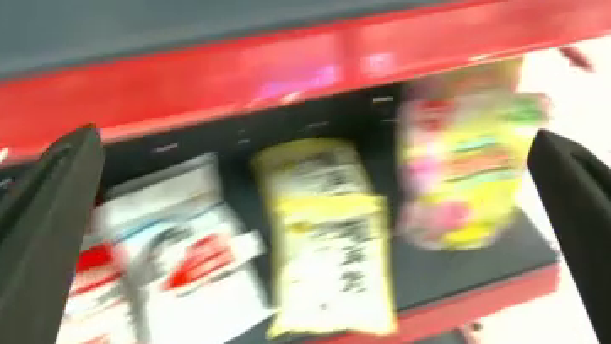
1. whats closer to the camera the surface at column 363, row 150 or the surface at column 299, row 56
the surface at column 299, row 56
2. Is the surface at column 493, row 194 or the surface at column 189, row 26 the nearer one?
the surface at column 189, row 26
3. Is the camera closer to the surface at column 476, row 96 than to the surface at column 368, row 199?
yes
